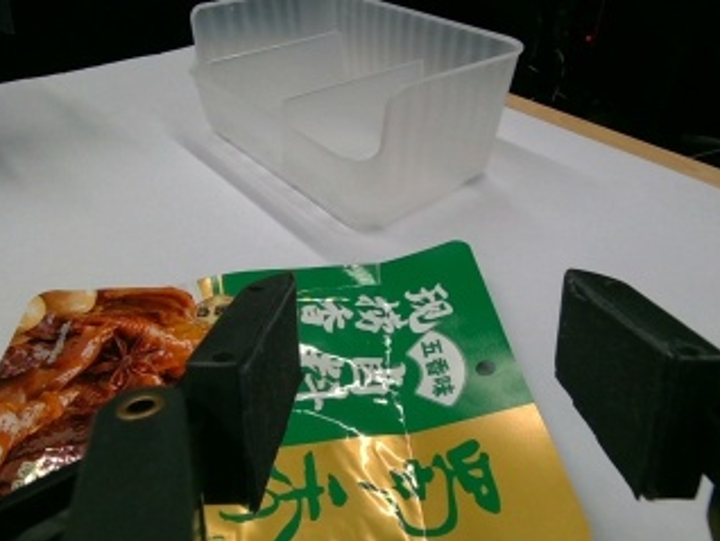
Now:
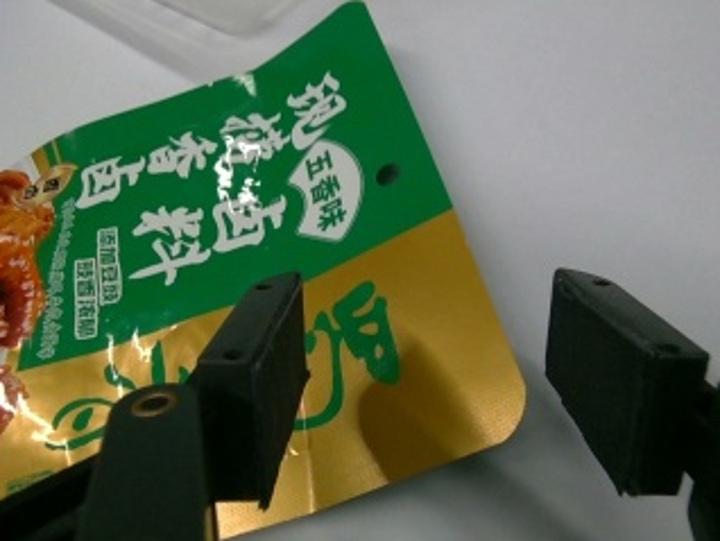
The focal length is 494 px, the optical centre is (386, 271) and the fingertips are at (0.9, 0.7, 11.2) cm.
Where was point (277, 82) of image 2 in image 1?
[397, 279]
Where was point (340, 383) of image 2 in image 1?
[455, 508]
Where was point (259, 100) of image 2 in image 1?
[382, 288]
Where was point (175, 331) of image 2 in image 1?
[323, 447]
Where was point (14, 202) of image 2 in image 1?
[189, 317]
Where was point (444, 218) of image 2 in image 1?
[529, 408]
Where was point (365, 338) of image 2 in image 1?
[473, 479]
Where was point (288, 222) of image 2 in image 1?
[408, 384]
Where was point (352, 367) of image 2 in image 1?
[463, 498]
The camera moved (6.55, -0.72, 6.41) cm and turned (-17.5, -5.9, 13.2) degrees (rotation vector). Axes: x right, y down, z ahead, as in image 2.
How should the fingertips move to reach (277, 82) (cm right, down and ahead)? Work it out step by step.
Same point in image 1: (397, 279)
Lens distortion: small
Corrected for the turn = (397, 279) rotated by (17.5, 5.9, -13.2) degrees = (433, 116)
Parallax in x = 433 - 277 = 156 px
Pixels from centre = 433 - 386 = 47 px
Depth = (focal length × move right - pixels from centre × move ahead) / parallax = (494 × 6.55 - 47 × 6.41) / 156 = (3235.7 - 301.27) / 156 = 2934.43 / 156 = 18.8 cm
Right of the camera = (x - centre x) × depth / focal length = (277 - 386) × 18.8 / 494 = -4.1 cm
Down from the camera = (y - centre y) × depth / focal length = (82 - 271) × 18.8 / 494 = -7.2 cm
Offset = (right, down, depth) - fingertips = (-4.1, -7.2, 18.8) - (0.9, 0.7, 11.2) = (-5.0, -7.9, 7.6) cm
Between the fingers? no
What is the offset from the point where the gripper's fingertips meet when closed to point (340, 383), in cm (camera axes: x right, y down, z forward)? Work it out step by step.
Same point in image 1: (455, 508)
Lens distortion: small
Corrected for the turn = (455, 508) rotated by (17.5, 5.9, -13.2) degrees = (532, 320)
Parallax in x = 532 - 340 = 192 px
Pixels from centre = 532 - 386 = 146 px
Depth = (focal length × move right - pixels from centre × move ahead) / parallax = (494 × 6.55 - 146 × 6.41) / 192 = (3235.7 - 935.86) / 192 = 2299.84 / 192 = 12.0 cm
Right of the camera = (x - centre x) × depth / focal length = (340 - 386) × 12.0 / 494 = -1.1 cm
Down from the camera = (y - centre y) × depth / focal length = (383 - 271) × 12.0 / 494 = 2.7 cm
Offset = (right, down, depth) - fingertips = (-1.1, 2.7, 12.0) - (0.9, 0.7, 11.2) = (-2.0, 2.0, 0.8) cm
Between the fingers? no
